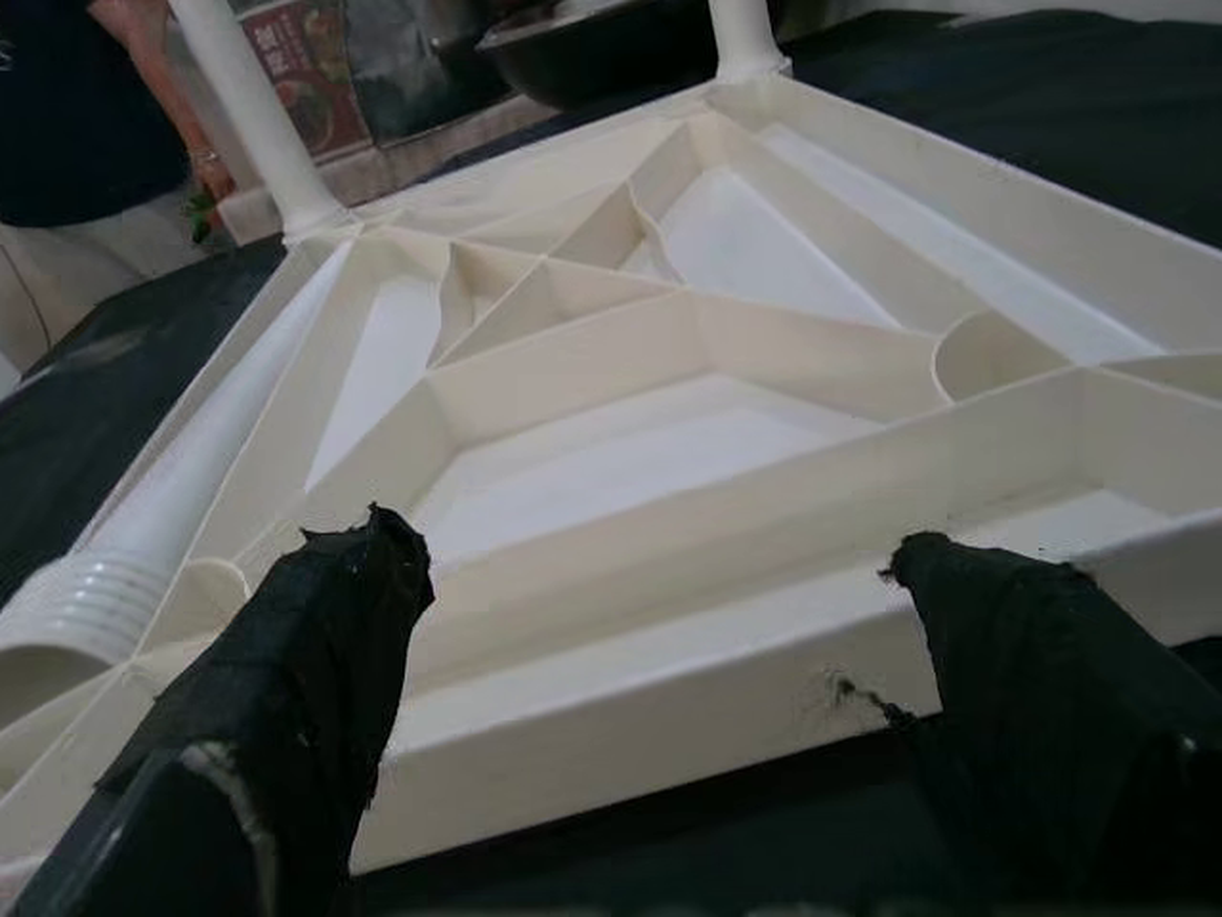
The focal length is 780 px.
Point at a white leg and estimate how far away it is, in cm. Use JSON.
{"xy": [222, 52], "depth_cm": 47.2}
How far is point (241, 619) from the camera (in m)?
0.07
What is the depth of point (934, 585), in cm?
9.4
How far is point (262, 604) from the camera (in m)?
0.07
